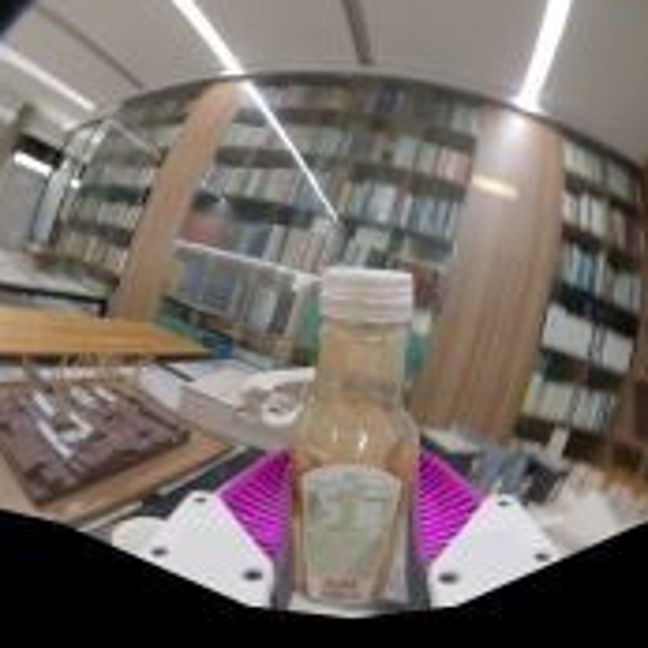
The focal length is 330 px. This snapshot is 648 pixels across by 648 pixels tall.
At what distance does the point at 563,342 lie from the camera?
1.83 m

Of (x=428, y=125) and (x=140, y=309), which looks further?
(x=140, y=309)

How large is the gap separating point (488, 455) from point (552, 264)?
1981 mm

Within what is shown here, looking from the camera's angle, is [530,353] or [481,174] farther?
[481,174]

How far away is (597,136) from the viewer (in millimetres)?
1678

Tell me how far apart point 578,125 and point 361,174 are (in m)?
2.05

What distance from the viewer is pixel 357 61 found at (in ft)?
7.34

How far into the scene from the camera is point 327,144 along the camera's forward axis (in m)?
2.35

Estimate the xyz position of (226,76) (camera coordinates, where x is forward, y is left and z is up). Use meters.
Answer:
(2.673, 1.139, 2.672)

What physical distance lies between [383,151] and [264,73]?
164.0 cm

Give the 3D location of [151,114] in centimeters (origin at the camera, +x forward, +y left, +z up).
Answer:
(301.8, 224.6, 259.9)

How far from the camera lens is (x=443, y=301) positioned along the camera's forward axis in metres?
2.07

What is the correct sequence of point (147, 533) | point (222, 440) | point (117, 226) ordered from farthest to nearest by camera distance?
point (117, 226), point (222, 440), point (147, 533)

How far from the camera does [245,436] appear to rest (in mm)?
739

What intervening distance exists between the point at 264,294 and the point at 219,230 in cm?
70.7

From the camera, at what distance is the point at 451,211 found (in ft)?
6.92

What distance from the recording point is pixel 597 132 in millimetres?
1678

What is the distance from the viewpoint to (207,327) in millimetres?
2557

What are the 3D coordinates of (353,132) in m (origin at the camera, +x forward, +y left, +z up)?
(2.306, -0.211, 1.534)

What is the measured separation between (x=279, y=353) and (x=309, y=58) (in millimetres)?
2709

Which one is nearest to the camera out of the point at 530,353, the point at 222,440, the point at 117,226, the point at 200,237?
the point at 222,440

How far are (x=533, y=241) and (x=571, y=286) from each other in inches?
18.25

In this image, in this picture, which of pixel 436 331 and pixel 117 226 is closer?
pixel 436 331
